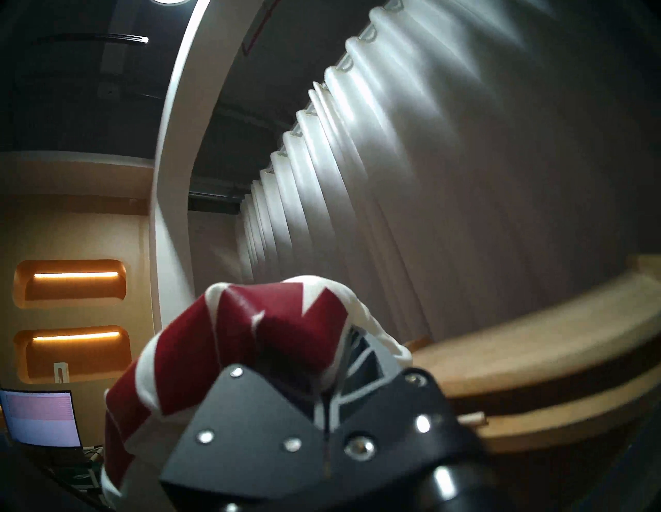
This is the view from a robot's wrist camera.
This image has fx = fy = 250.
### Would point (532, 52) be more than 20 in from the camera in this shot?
Yes.

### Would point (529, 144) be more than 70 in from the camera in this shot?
No.

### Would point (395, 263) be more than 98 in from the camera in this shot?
No.

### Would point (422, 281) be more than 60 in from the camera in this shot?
No.

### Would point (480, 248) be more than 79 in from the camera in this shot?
No.

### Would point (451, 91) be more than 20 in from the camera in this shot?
Yes.

